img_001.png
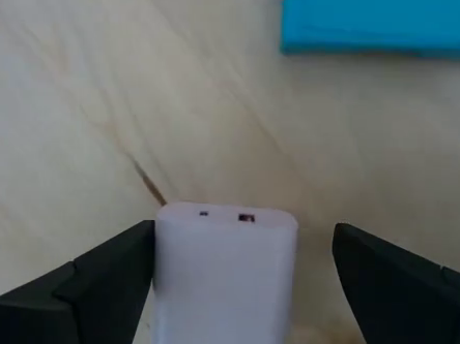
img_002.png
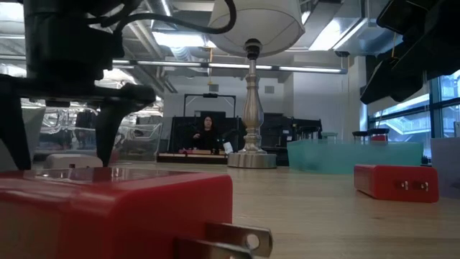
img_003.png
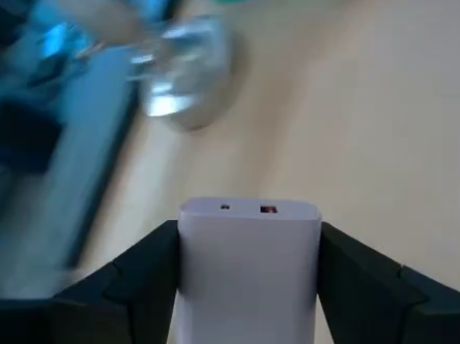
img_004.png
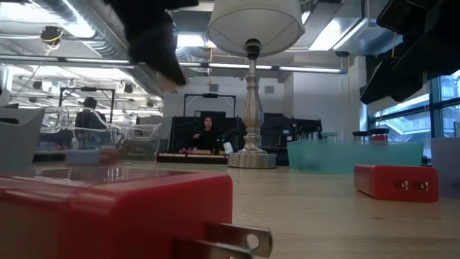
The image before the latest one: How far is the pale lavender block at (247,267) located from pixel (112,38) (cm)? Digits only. 28.6
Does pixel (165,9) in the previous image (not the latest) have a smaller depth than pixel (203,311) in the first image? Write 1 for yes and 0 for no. 0
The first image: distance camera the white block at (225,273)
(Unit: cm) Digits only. 9.6
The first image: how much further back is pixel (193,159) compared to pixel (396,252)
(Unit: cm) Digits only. 3.1
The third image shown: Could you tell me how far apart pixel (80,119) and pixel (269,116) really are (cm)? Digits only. 251.2
